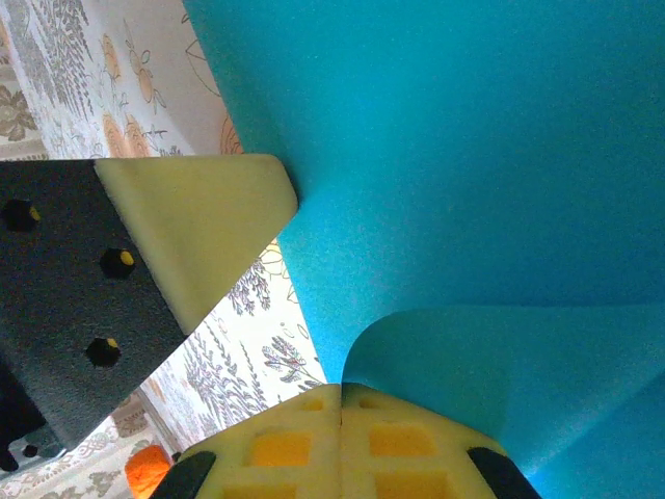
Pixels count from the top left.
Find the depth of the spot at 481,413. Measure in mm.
Approximately 73 millimeters.
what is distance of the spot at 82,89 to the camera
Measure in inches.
Approximately 9 inches.
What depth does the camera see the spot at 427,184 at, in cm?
Approximately 7 centimeters.
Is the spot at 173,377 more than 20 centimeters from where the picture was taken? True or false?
True.
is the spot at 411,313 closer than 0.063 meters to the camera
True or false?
False.
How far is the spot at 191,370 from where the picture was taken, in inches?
Approximately 11 inches.
